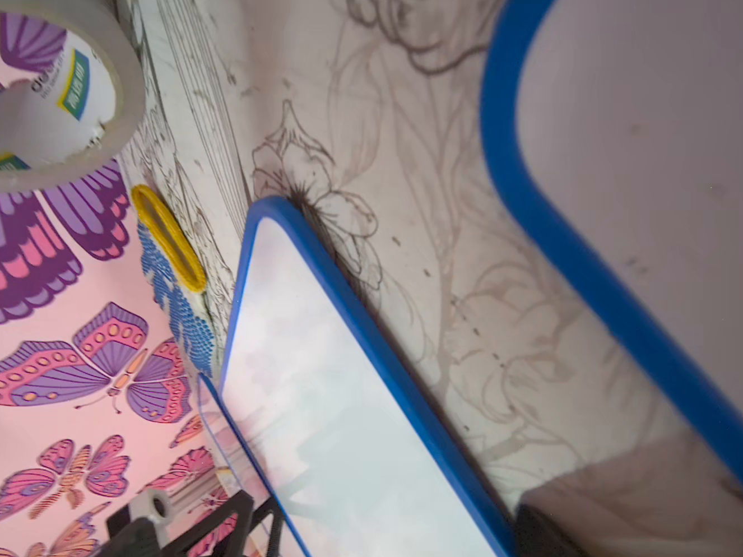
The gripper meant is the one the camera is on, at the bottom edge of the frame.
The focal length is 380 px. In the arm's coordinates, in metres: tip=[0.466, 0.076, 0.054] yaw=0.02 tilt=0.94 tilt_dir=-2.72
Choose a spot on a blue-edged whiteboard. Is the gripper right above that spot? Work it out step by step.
Blue-edged whiteboard: pixel (682, 124)
Going straight down, the gripper lands at: (430, 458)
Gap right in the image ≈ 0.013 m
Gap up in the image ≈ 0.088 m
Image right, in the arm's axes = (cos(yaw), sin(yaw)) = (cos(0.02), sin(0.02)) = (1.000, 0.020)
Image up, in the arm's axes = (-sin(yaw), cos(yaw)) = (-0.020, 1.000)
Move = gap right × image right + gap up × image up = 0.013 × (1.000, 0.020) + 0.088 × (-0.020, 1.000) = (0.011, 0.088) m
Goal = tip + move = (0.466, 0.076) + (0.011, 0.088) = (0.477, 0.164) m
Length of the move = √(0.011² + 0.088²) = 0.089 m
Lined up (within 0.02 m)? 0.089 ≥ 0.02, so no
